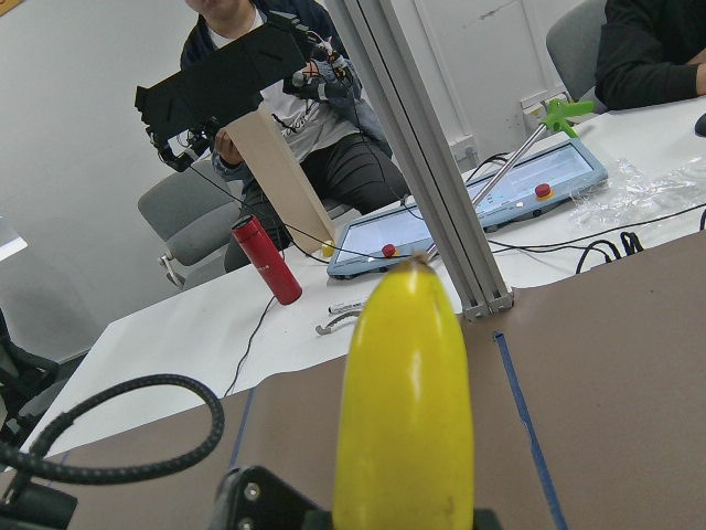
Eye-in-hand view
Need the farther of point 670,244 and point 333,166 from the camera. Answer in a sentence.
That's point 333,166.

Need the farther of point 331,343 and point 164,199 from the camera. Answer in a sentence.
That's point 164,199.

Need the farther of point 314,146 and point 354,375 from the camera. Answer in a sentence.
That's point 314,146.

Let me know the depth of point 151,207. Tell me briefly.
2.49 metres, roughly.

